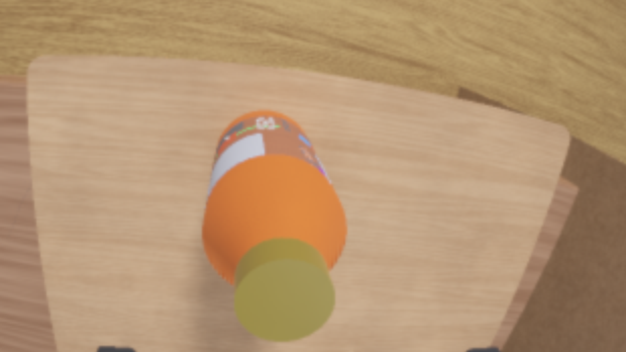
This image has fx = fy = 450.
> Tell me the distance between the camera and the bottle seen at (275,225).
13.9 centimeters.
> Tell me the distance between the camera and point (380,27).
113.2 centimeters.
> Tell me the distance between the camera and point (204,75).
23.5 centimeters.
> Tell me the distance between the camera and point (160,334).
28.8 centimeters.
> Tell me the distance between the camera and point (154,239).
26.3 centimeters.
